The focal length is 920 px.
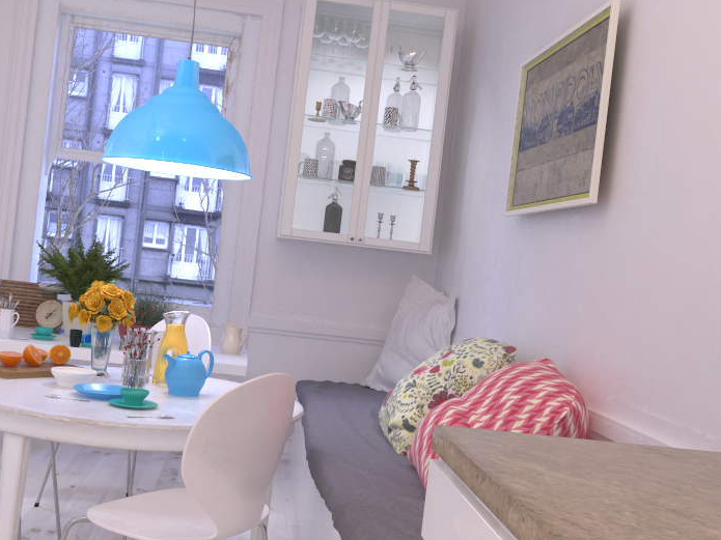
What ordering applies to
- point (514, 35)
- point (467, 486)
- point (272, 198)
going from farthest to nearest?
point (272, 198), point (514, 35), point (467, 486)

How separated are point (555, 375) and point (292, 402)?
0.85m

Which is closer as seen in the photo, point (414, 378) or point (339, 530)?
point (339, 530)

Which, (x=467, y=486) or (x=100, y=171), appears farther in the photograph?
(x=100, y=171)

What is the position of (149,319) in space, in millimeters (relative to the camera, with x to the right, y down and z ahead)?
(-1022, 242, 4432)

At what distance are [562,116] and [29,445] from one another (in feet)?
6.63

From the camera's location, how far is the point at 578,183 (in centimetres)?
296

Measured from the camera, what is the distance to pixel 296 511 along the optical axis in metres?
4.12

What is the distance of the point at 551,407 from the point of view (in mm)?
2580

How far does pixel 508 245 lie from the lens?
3.90 meters

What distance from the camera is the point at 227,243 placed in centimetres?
521

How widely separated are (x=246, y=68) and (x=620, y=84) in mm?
2813

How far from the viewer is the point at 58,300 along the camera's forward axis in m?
4.70

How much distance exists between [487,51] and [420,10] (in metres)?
0.46

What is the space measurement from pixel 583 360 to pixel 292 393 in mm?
1043

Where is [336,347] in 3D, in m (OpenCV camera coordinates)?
(-0.14, 0.45, 5.26)

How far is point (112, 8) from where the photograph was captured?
16.8 ft

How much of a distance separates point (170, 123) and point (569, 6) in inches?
60.6

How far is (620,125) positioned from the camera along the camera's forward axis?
2.83m

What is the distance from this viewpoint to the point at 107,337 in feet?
10.6

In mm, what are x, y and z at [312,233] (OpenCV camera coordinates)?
(-252, -191, 4838)

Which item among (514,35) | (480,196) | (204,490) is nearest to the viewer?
(204,490)

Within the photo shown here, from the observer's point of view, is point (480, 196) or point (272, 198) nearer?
point (480, 196)
